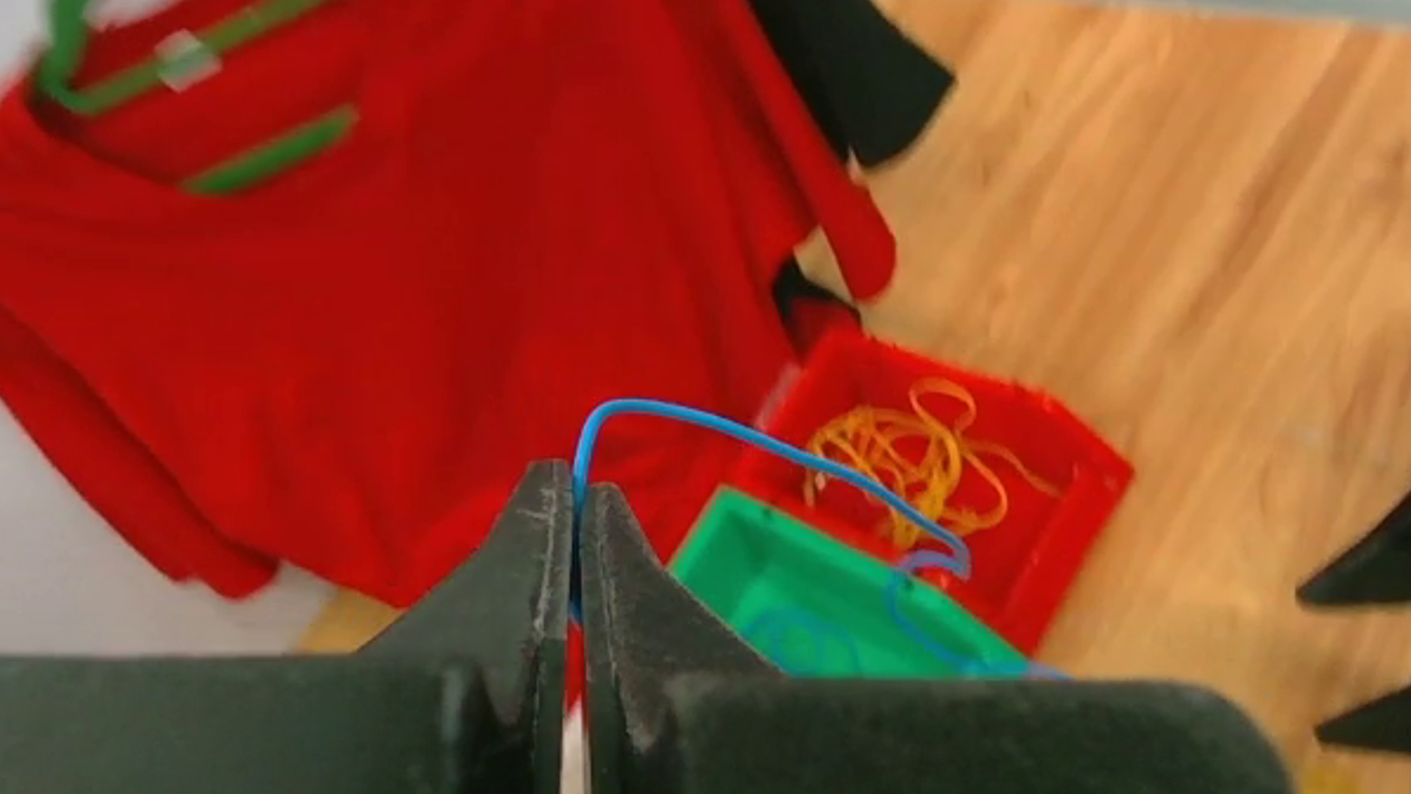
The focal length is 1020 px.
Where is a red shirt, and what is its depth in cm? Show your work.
Location: (289, 358)
Edge pixels: (39, 443), (763, 38)
Apparent size = sqrt((763 - 39)**2 + (443 - 38)**2) = 830 px
True size ~ 45.4 cm
Distance from the camera = focal length * true size / apparent size = 1020 * 45.4 / 830 = 55.8 cm
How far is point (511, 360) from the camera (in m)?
0.64
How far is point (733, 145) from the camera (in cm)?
52.0
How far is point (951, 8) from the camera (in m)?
0.82
